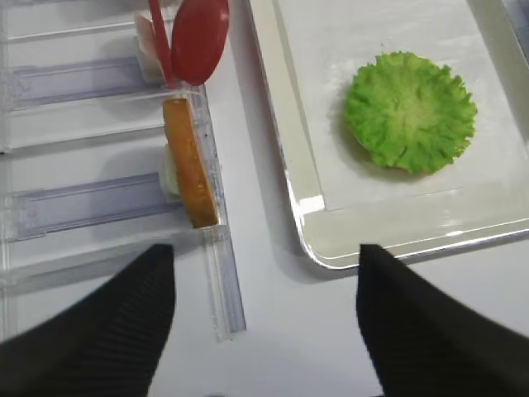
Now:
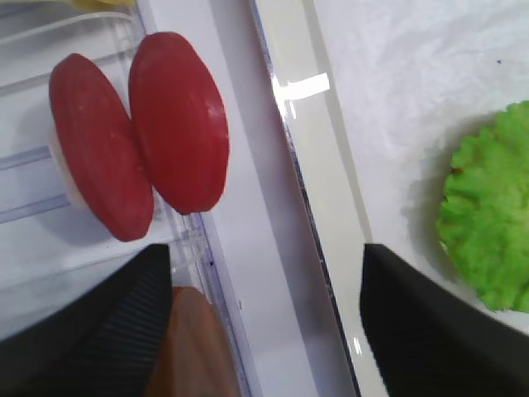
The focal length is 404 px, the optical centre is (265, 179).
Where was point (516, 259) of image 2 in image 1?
[393, 138]
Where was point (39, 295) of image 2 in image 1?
[87, 142]
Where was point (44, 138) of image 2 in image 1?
[113, 53]
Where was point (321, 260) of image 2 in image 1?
[276, 137]
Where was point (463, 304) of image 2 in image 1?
on the gripper
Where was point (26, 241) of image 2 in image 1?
[87, 108]
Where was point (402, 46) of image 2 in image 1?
[328, 31]
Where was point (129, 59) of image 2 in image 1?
[173, 20]
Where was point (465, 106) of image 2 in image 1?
[363, 64]
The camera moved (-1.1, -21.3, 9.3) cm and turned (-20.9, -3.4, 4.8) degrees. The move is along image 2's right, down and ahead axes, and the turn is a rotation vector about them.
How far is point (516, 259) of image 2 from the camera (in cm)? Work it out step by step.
In image 1: (393, 138)
Lens distortion: small
Corrected for the turn = (393, 138) rotated by (20.9, 3.4, -4.8) degrees = (426, -41)
Parallax in y = -41 − 259 = -300 px
Pixels from centre = -41 − 179 = -220 px
Depth = (focal length × move down − pixels from centre × move ahead) / parallax = (404 × (-21.3) − (-220) × 9.3) / (-300) = (-8605.2 − (-2046)) / (-300) = -6559.2 / (-300) = 21.9 cm
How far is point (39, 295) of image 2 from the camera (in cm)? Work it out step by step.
In image 1: (87, 142)
Lens distortion: small
Corrected for the turn = (87, 142) rotated by (20.9, 3.4, -4.8) degrees = (90, 0)
Parallax in y = 0 − 295 = -295 px
Pixels from centre = 0 − 179 = -179 px
Depth = (focal length × move down − pixels from centre × move ahead) / parallax = (404 × (-21.3) − (-179) × 9.3) / (-295) = (-8605.2 − (-1664.7)) / (-295) = -6940.5 / (-295) = 23.5 cm
